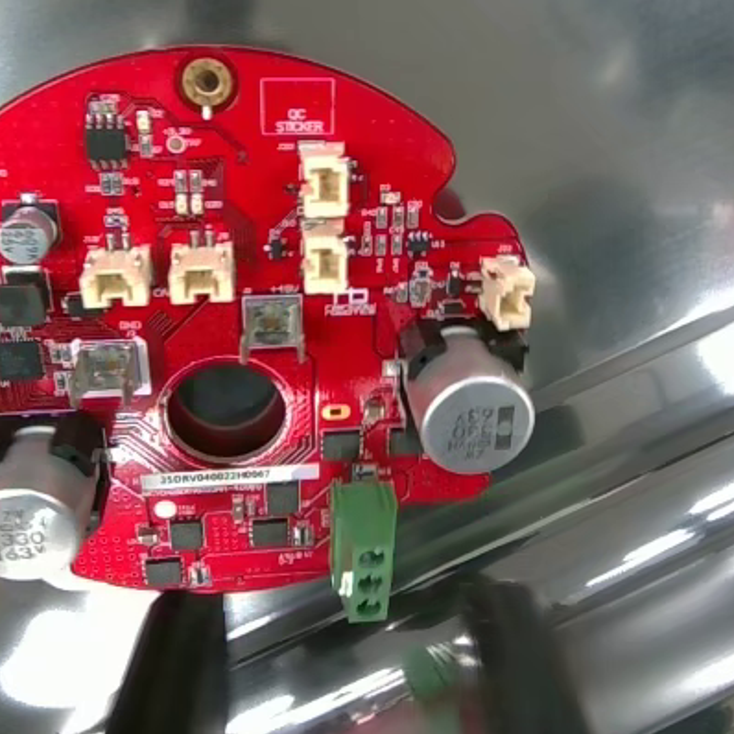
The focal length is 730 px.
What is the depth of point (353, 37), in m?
0.11
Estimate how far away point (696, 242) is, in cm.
12.4
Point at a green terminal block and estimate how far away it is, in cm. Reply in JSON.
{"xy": [362, 522], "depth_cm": 11.2}
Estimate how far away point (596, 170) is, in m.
0.12
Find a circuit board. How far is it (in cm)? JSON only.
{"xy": [236, 284], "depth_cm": 10.0}
